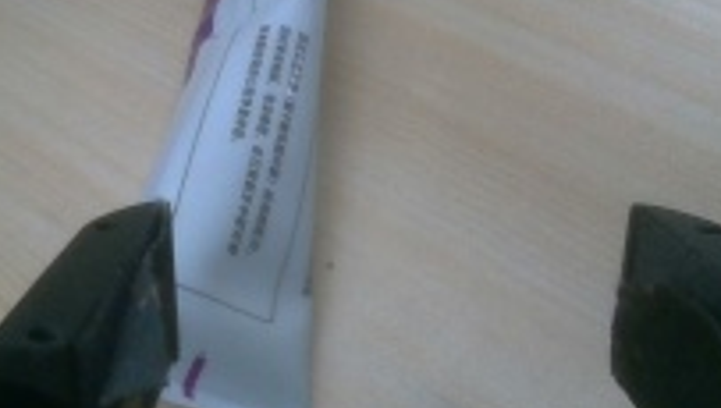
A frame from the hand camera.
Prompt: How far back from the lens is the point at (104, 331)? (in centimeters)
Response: 7.1

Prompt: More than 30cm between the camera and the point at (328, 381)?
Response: Nope

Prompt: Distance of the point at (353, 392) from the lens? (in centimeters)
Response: 14.8

